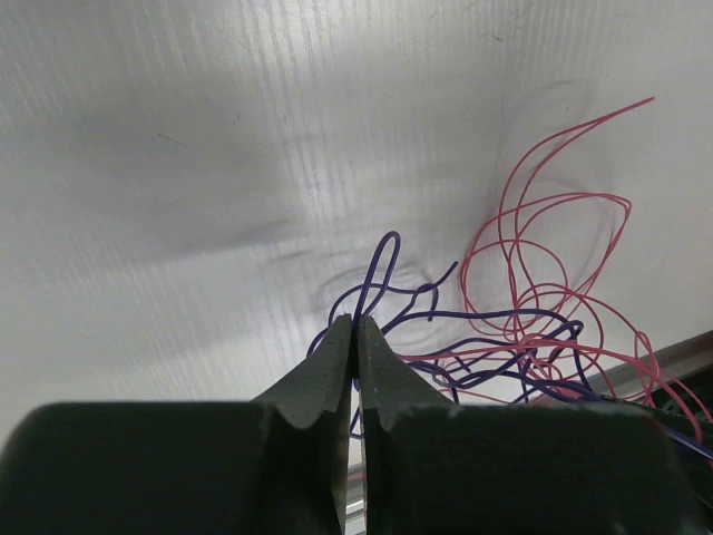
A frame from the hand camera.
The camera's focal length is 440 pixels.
Q: Tell me the distance from the viewpoint to point 120,217. Roughly is fine. Tell me briefly.
A: Maybe 153 millimeters.
Q: Looking at this photo, is point 544,129 or point 553,260 farther from where the picture was taken? Tell me briefly.
A: point 553,260
Q: For this image, is the camera closer to point 506,397 or not, when compared with point 224,58?
A: No.
Q: For this image, is point 684,246 less than 200 millimeters away from the camera?
A: No.
